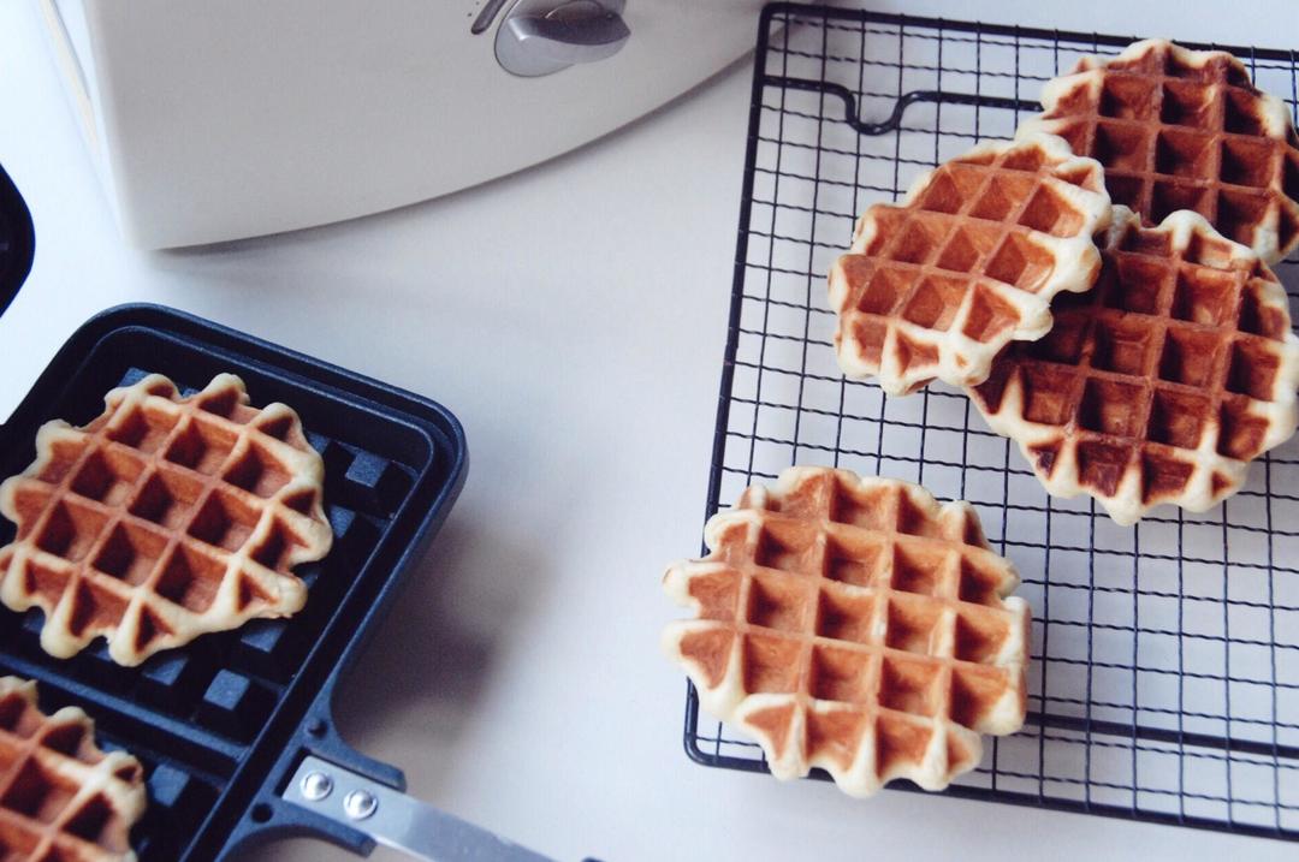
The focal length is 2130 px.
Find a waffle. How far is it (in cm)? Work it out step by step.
Location: (854, 629)
Opposite edges: (677, 564), (1022, 701)
Size in the image = √((1022 − 677)² + (701 − 564)²) = 371 px
True size ≈ 10.3 cm
Depth = focal length × true size / size in the image = 2130 × 10.3 / 371 = 59.1 cm
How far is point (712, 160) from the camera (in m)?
0.73
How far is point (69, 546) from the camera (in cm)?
60.4
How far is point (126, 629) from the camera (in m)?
0.58
